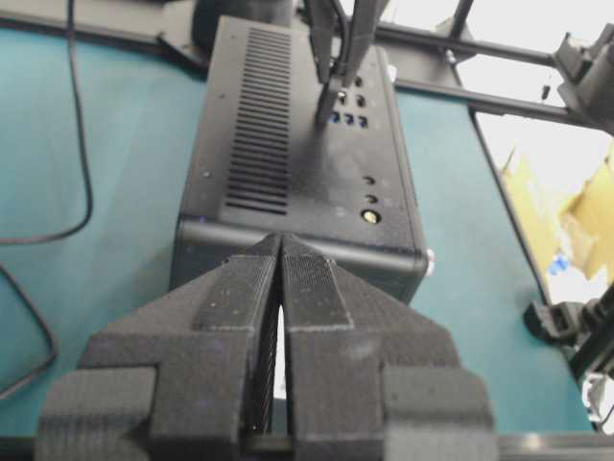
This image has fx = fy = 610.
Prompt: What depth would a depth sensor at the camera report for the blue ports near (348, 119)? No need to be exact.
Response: 36 cm.

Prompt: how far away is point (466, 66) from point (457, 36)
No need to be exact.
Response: 7 cm.

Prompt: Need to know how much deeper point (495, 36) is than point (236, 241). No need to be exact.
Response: 74 cm.

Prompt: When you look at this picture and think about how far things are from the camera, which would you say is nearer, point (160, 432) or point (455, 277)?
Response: Point (160, 432).

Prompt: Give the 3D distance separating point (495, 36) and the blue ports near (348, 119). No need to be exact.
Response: 76 cm.

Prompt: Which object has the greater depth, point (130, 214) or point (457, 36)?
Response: Point (457, 36).

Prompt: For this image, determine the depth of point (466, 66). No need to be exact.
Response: 91 cm.

